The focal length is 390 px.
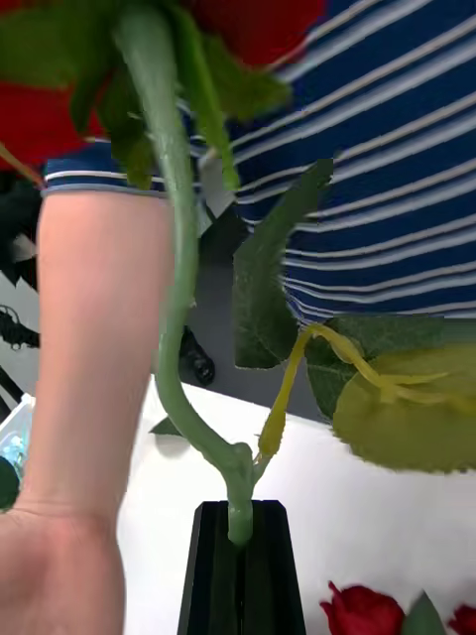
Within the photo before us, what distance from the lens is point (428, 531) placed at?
0.406m

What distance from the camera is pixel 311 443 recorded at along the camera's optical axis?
541mm

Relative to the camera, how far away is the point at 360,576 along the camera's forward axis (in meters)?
0.407

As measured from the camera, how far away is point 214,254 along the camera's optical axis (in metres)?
2.664

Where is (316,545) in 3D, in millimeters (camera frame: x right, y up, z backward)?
(97, -263, -448)

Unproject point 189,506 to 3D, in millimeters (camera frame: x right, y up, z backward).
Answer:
(-63, -273, -565)

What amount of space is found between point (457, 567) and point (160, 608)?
1.148 ft

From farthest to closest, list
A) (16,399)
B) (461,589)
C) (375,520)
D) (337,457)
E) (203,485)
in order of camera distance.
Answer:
(16,399)
(203,485)
(337,457)
(375,520)
(461,589)

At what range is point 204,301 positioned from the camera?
7.660ft

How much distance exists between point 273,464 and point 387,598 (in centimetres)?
22.1

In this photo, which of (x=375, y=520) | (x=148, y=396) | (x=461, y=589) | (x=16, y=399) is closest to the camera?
(x=461, y=589)

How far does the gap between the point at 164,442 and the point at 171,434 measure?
1.9 cm

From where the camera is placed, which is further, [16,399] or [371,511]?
[16,399]

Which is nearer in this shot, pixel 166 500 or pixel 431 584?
pixel 431 584

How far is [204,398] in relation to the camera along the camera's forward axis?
706mm

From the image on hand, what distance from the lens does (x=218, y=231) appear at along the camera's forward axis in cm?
288.0

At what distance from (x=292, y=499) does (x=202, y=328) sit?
168.3 cm

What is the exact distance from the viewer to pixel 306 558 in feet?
1.457

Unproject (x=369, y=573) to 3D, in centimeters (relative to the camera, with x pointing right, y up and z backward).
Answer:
(14.3, -26.8, -40.5)

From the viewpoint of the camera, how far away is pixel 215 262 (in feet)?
8.466

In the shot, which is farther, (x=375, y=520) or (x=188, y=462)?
(x=188, y=462)

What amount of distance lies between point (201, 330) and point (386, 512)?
1745 mm

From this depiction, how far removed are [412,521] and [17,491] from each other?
0.570 metres
